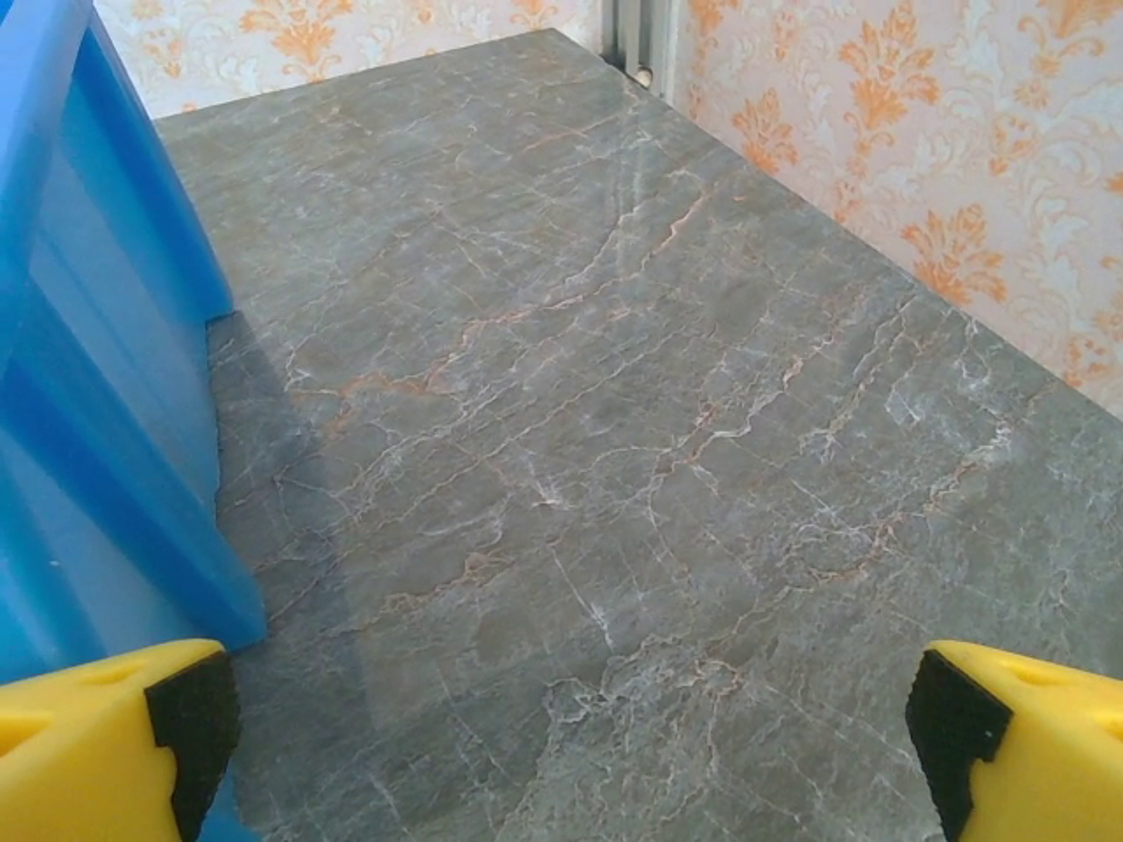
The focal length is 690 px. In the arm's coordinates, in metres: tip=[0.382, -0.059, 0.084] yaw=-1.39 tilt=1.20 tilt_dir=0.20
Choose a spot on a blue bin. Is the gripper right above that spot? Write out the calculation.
Blue bin: at (118, 562)
Going straight down, the gripper lands at: (592, 804)
Offset right in the picture ≈ -0.080 m
Offset up in the picture ≈ 0.025 m
Picture right, in the arm's axes = (cos(yaw), sin(yaw)) = (cos(-1.39), sin(-1.39)) = (0.180, -0.984)
Picture up, in the arm's axes = (-sin(yaw), cos(yaw)) = (0.984, 0.180)
Move = offset right × picture right + offset up × picture up = -0.080 × (0.180, -0.984) + 0.025 × (0.984, 0.180) = (0.010, 0.083) m
Goal = tip + move = (0.382, -0.059) + (0.010, 0.083) = (0.392, 0.024) m
Distance to move = √(0.010² + 0.083²) = 0.084 m
Lined up (within 0.02 m)? 0.084 ≥ 0.02, so no
